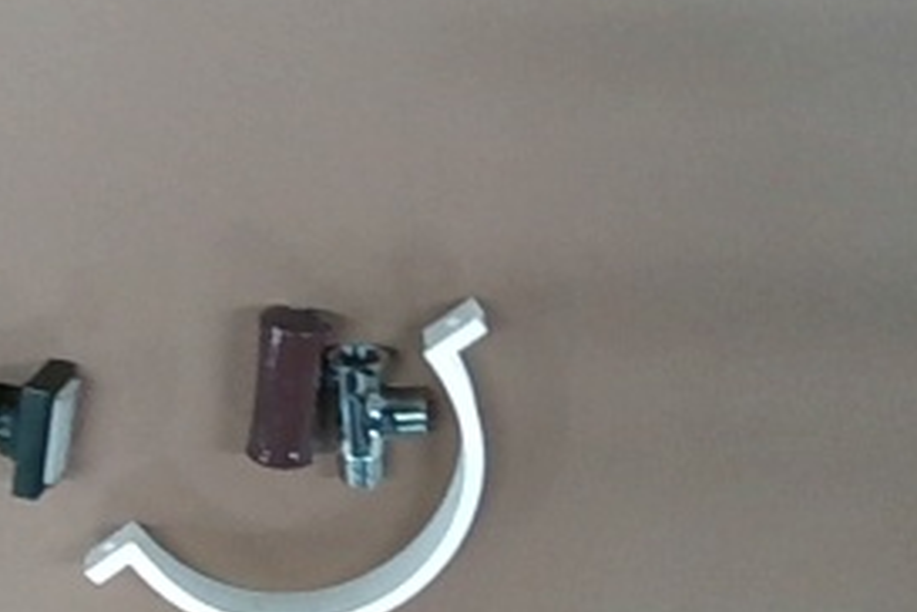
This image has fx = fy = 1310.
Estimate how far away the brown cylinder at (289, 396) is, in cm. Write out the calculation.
Physical size ≈ 6.5 cm
Edge pixels: (282, 469), (299, 309)
Size in pixels = √((299 - 282)² + (469 - 309)²) = 161 px
Distance = focal length × physical size / size in pixels = 1310 × 6.5 / 161 = 52.9 cm
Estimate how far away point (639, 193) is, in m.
0.516
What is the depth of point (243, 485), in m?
0.559
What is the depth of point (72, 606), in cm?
58.1
